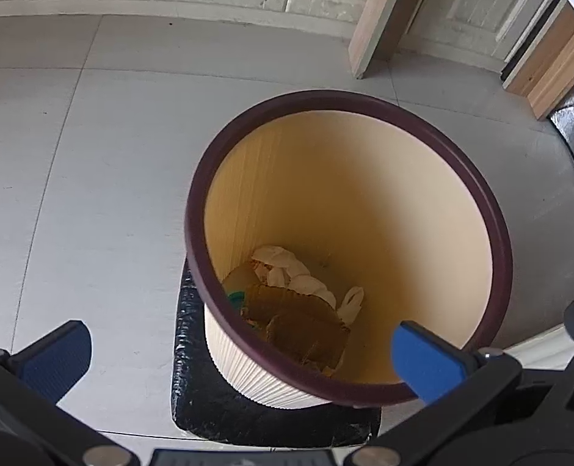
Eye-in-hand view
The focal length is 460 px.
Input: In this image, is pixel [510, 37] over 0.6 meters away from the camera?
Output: yes
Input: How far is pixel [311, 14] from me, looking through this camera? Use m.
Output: 1.106 meters
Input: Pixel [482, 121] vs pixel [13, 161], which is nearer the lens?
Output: pixel [13, 161]
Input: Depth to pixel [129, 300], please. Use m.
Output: 0.754 meters
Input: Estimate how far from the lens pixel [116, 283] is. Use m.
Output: 0.760 meters
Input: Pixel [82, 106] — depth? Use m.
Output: 0.912 meters
